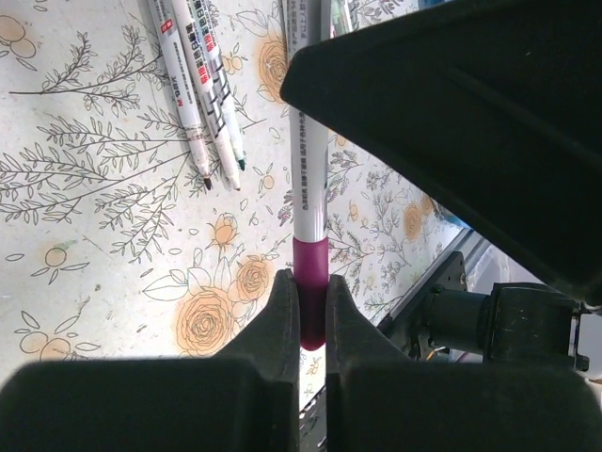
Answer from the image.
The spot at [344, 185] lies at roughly 13 inches from the camera.
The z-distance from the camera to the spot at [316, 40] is 4 inches.
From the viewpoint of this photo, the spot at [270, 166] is 11 inches away.
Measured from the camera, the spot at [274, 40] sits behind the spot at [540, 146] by 8 inches.
